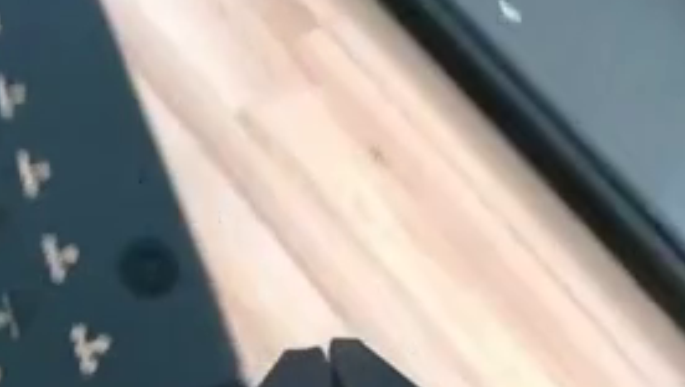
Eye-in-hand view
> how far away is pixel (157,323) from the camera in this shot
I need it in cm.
12.1 centimetres, roughly.
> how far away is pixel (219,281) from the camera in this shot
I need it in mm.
Maybe 291 millimetres.
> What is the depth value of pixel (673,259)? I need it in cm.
36.6 centimetres.
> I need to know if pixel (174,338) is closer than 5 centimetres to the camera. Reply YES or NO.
NO
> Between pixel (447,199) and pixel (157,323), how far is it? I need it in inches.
9.7 inches or so.
